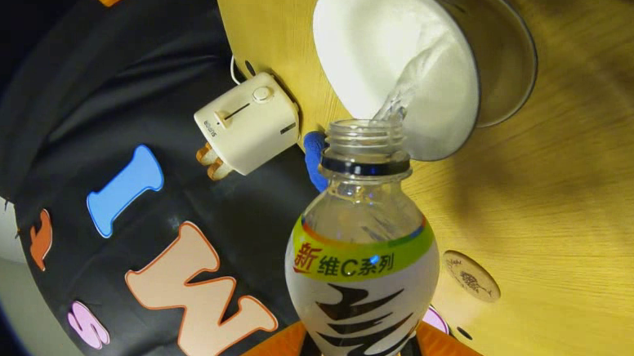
1. Please determine how far apart point (149, 163) and point (262, 86) are. Report lengths in mm. Tell me briefly.
The distance is about 444 mm.
2. Please determine how far apart point (343, 178) and point (557, 231) are. Report lengths in mm. Tell me briefly.
The distance is about 151 mm.
3. Please determine how far apart point (277, 125) and point (207, 349) are. Report lengths in mm. Tell me briefly.
The distance is about 631 mm.
4. Work out whether point (149, 163) or point (262, 86) is the more distant one. Tell me briefly.
Point (149, 163) is the farther one.
5. Distance of point (277, 125) from the lens (mm)? Tell me briefly.
About 427 mm.
6. What's the camera depth reading for point (343, 178) (mm)? Tell me briefly.
It's about 83 mm away.
7. Which one is more distant from the lens: point (296, 154) or point (557, 231)? Tell me briefly.
Point (296, 154) is further away.
